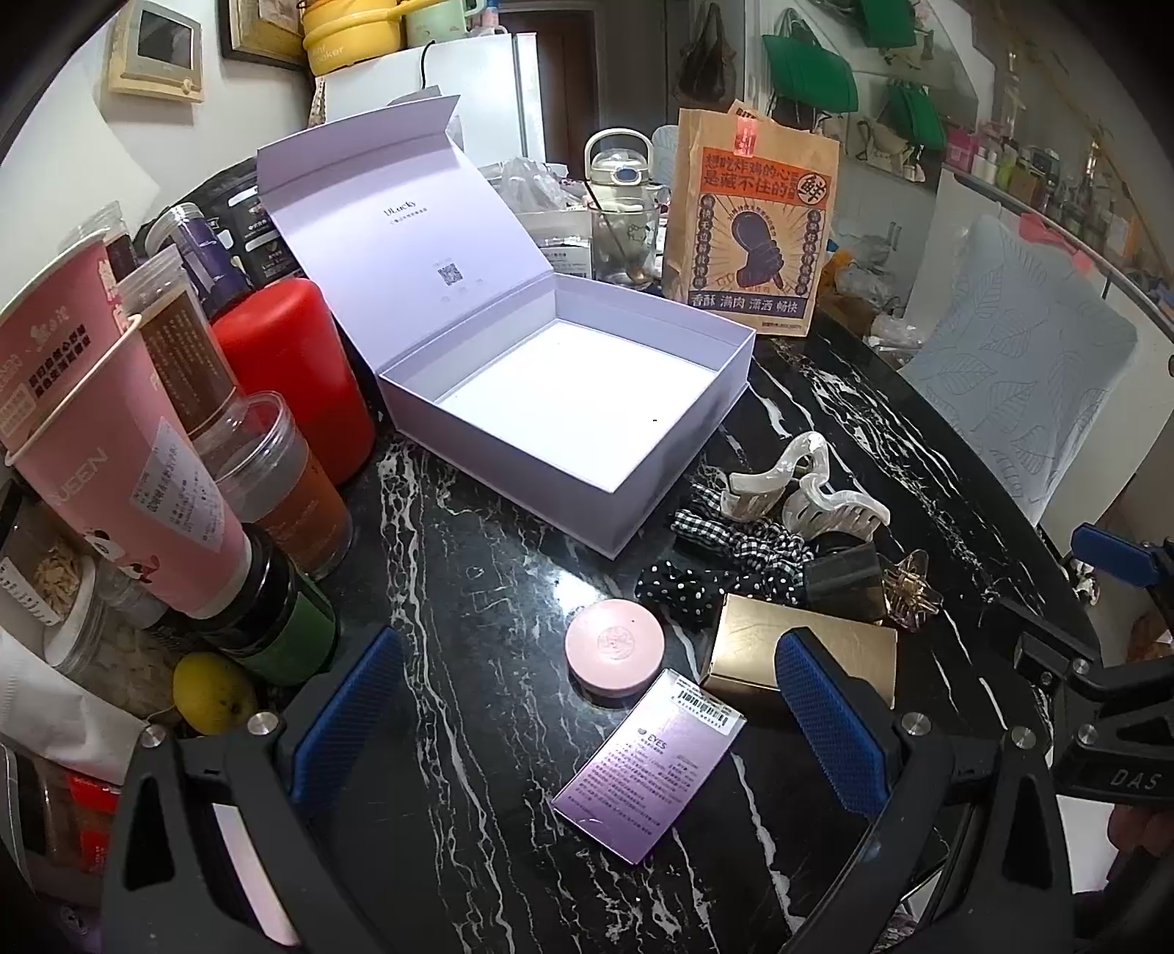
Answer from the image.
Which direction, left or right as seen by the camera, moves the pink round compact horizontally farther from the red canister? right
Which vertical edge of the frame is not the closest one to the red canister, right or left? right
